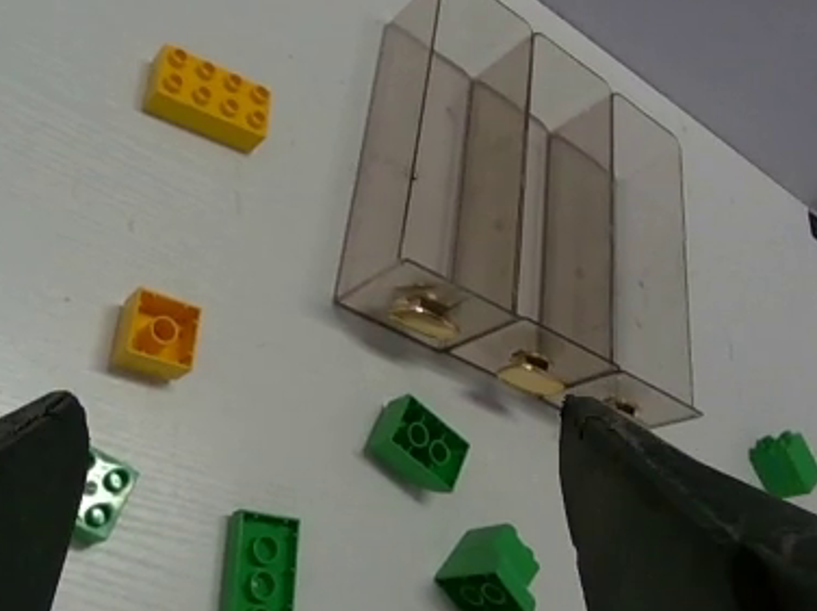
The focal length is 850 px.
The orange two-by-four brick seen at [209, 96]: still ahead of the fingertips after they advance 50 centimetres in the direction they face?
No.
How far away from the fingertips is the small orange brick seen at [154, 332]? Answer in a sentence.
The small orange brick seen at [154, 332] is located 25.5 centimetres from the end effector's fingertips.
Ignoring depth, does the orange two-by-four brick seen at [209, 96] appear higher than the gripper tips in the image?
Yes.
